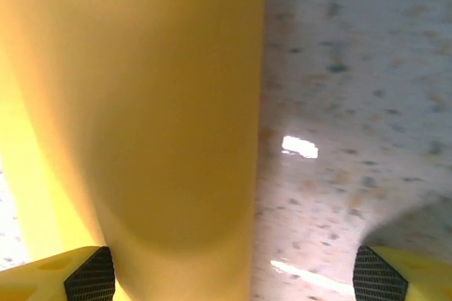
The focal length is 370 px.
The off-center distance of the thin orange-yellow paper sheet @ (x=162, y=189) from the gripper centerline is 1.6 cm left.
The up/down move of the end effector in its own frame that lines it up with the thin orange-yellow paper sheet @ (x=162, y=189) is 2.3 cm up.
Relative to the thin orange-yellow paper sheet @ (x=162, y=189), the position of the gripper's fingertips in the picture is lower.
